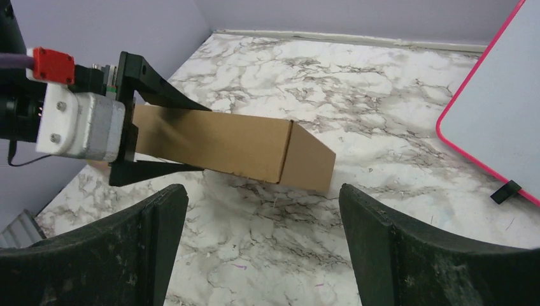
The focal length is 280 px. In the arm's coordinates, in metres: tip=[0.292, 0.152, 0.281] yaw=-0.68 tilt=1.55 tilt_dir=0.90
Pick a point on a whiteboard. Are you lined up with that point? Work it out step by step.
Whiteboard: pixel (488, 123)
Spot straight below the gripper: (337, 295)
Gap right in the picture ≈ 0.227 m
Gap up in the picture ≈ 0.168 m
Picture right, in the arm's axes = (cos(yaw), sin(yaw)) = (cos(-0.68), sin(-0.68)) = (0.778, -0.629)
Picture up, in the arm's axes = (-sin(yaw), cos(yaw)) = (0.629, 0.778)
Move = gap right · picture right + gap up · picture up = 0.227 · (0.778, -0.629) + 0.168 · (0.629, 0.778) = (0.282, -0.012) m
Target = tip + move = (0.292, 0.152) + (0.282, -0.012) = (0.574, 0.140) m
Length of the move = √(0.282² + (-0.012)²) = 0.282 m
Lined up (within 0.02 m)? 0.282 ≥ 0.02, so no
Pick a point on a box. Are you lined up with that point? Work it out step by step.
Box: pixel (257, 148)
Spot straight below the gripper: (337, 295)
Gap right in the picture ≈ -0.032 m
Gap up in the picture ≈ 0.092 m
Picture right, in the arm's axes = (cos(yaw), sin(yaw)) = (cos(-0.68), sin(-0.68)) = (0.778, -0.629)
Picture up, in the arm's axes = (-sin(yaw), cos(yaw)) = (0.629, 0.778)
Move = gap right · picture right + gap up · picture up = -0.032 · (0.778, -0.629) + 0.092 · (0.629, 0.778) = (0.033, 0.092) m
Target = tip + move = (0.292, 0.152) + (0.033, 0.092) = (0.325, 0.244) m
Length of the move = √(0.033² + 0.092²) = 0.098 m
Lined up (within 0.02 m)? 0.098 ≥ 0.02, so no
